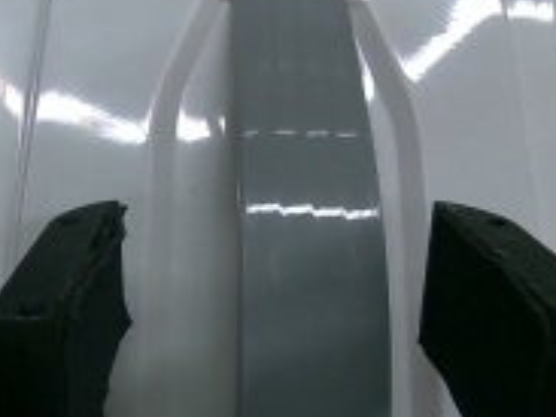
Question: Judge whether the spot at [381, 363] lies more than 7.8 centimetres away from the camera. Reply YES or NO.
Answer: YES

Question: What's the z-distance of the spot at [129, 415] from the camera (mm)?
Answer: 122 millimetres

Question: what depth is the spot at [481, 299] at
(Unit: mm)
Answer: 88 millimetres

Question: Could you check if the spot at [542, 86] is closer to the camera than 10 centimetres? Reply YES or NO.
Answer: NO

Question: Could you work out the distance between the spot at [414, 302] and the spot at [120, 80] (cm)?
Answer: 7.8 centimetres

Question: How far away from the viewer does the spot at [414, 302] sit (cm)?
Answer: 14.0 centimetres

